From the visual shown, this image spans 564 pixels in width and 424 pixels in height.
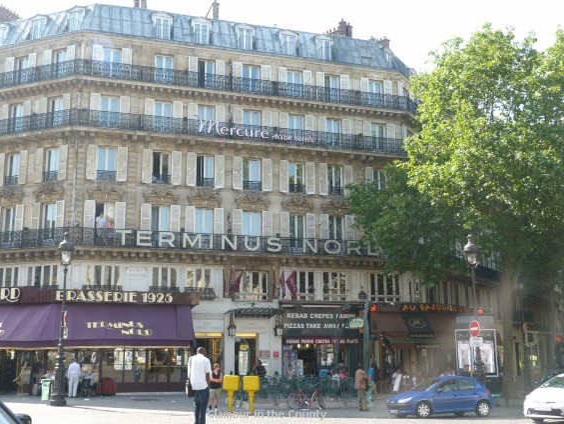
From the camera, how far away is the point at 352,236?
121 ft

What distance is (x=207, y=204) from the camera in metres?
34.4

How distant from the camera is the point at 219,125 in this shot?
3544cm

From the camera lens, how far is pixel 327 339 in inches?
1376

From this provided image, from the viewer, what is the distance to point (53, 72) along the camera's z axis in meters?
34.3

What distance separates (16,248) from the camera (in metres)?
32.3

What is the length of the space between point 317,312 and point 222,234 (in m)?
6.33

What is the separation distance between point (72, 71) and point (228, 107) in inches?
314

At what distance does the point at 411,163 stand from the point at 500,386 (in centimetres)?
1065

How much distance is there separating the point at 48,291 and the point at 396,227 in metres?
16.1

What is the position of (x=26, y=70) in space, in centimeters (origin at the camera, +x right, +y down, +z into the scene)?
(-1307, -723, 3497)

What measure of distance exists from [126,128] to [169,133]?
2.12 metres

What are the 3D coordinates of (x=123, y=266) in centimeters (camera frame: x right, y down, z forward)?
(-747, 256, 3227)

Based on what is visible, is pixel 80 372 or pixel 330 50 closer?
pixel 80 372

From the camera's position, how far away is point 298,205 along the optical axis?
36.0m

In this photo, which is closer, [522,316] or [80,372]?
[80,372]

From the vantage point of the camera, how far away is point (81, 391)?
29.0 m

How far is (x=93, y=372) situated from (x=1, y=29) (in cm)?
1993

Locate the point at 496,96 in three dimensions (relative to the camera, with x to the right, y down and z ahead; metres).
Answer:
(9.46, -5.08, 30.55)

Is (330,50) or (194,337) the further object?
(330,50)

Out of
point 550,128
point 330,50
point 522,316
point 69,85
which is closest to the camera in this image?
point 550,128

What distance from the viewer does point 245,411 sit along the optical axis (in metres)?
21.7

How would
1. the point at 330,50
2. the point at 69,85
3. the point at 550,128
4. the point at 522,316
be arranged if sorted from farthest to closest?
the point at 522,316 → the point at 330,50 → the point at 69,85 → the point at 550,128
